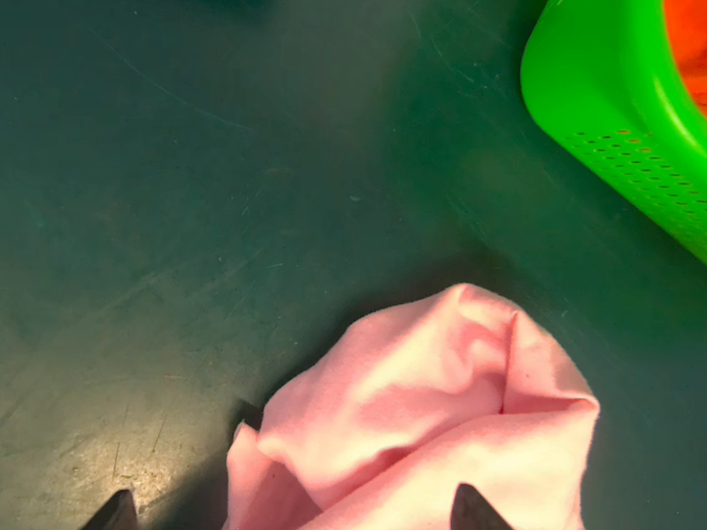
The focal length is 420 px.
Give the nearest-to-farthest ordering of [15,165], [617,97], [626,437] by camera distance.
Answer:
[15,165] < [617,97] < [626,437]

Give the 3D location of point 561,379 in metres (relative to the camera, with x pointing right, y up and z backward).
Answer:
(0.092, -0.048, -0.212)

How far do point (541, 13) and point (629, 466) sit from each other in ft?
0.896

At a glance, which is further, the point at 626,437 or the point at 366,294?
the point at 626,437

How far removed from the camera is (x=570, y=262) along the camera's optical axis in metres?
0.277

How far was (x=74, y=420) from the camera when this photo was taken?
183mm

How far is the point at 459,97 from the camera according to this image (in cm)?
23.7

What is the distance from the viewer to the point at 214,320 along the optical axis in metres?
0.201

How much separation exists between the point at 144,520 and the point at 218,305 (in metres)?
0.102

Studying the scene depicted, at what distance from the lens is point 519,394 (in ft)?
0.712

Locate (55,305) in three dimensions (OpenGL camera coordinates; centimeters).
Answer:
(-13.3, -1.7, -17.4)

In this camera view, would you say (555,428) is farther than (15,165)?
Yes

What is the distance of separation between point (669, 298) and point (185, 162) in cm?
31.5

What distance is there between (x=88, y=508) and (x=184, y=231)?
128mm

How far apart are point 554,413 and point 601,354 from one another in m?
0.107

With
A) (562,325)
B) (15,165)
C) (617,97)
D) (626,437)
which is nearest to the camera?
(15,165)

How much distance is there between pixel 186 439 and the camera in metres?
0.203

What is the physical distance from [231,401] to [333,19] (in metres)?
0.186

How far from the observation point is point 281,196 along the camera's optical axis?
20.6cm

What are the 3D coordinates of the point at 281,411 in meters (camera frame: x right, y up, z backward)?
(-0.035, -0.063, -0.200)

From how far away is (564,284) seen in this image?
0.278 metres

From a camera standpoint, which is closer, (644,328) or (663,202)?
(663,202)

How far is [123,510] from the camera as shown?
0.266 feet
